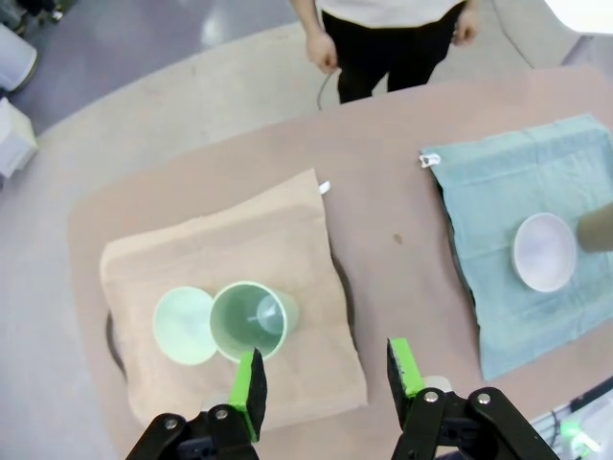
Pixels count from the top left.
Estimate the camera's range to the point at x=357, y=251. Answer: 20.5 inches
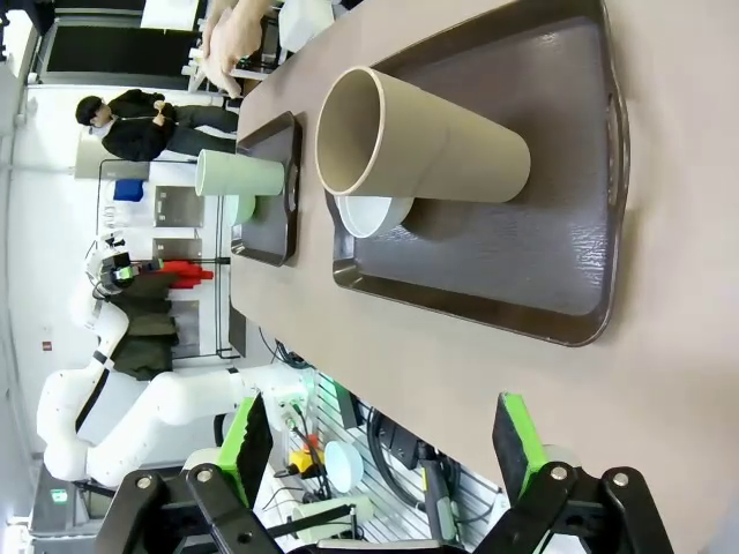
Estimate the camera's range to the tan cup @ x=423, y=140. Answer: 9.5 inches
